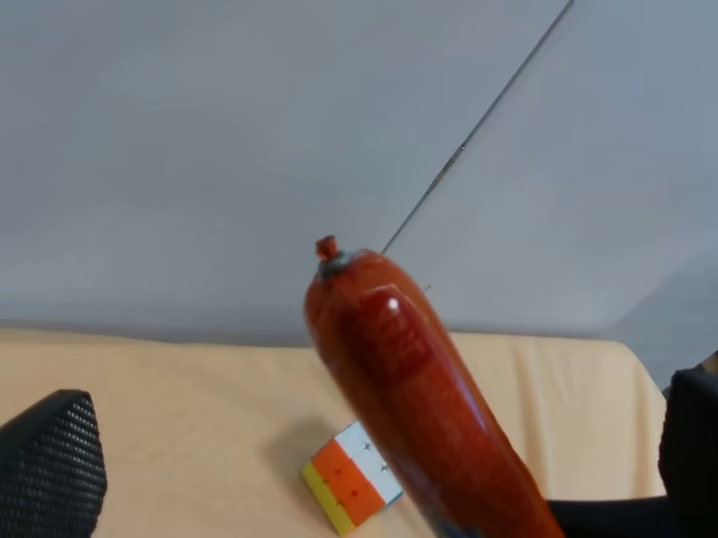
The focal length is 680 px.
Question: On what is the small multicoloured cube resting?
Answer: The cube is resting on a pale, wood-coloured surface.

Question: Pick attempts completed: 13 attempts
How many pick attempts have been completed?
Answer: A total of 13 pick attempts have been completed.

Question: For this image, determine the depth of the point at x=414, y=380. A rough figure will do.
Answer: I'd estimate 0.15 m.

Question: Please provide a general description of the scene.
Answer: A reddish-brown sausage-shaped object with a tied end extends up from the bottom of the view, above a pale, wood-coloured surface. A small cube with white, orange and yellow faces lies beside it. Dark gripper parts appear at the left and right edges, and a plain grey-white background fills the upper part of the view.

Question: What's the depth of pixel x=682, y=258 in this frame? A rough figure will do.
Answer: I'd say 0.78 m.

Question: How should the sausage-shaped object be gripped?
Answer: It should be gripped gently around the middle of its body, with only enough force to prevent it from slipping.

